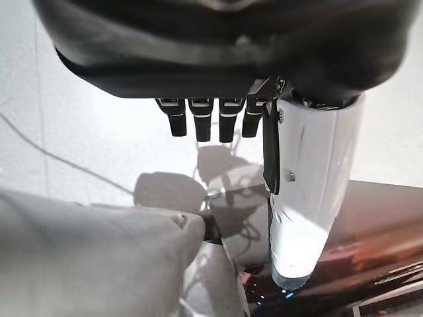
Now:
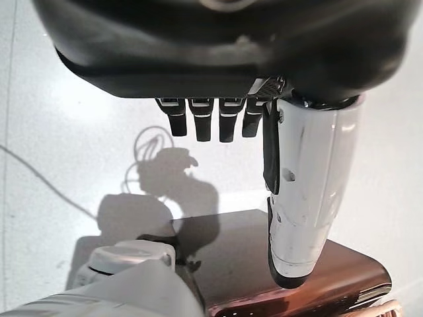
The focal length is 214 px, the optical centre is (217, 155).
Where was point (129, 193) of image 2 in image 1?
[162, 172]
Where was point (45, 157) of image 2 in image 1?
[78, 149]
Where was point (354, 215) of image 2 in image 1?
out of view
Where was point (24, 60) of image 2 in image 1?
[48, 62]
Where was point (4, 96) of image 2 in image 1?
[36, 98]
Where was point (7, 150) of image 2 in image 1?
[45, 147]
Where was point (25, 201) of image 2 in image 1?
[66, 192]
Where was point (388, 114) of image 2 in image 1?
out of view
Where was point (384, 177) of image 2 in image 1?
out of view
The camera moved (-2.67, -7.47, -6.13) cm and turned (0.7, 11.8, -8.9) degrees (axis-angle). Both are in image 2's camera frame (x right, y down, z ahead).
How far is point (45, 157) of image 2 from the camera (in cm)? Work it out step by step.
Match in image 1: (78, 149)
Lens distortion: small
Without the rotation = (78, 149) rotated by (-0.7, -11.8, 8.9) degrees = (8, 122)
Shift in x = 8 − 45 = -37 px
Pixels from centre = 8 − 217 = -209 px
Depth = (focal length × move right − pixels from centre × move ahead) / shift = (214 × (-2.67) − (-209) × (-6.13)) / (-37) = (-571.38 − 1281.17) / (-37) = -1852.55 / (-37) = 50.1 cm
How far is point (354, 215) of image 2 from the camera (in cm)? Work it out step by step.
Match in image 1: out of view, so can't triangulate
Depth by eye ≈ 76.1 cm
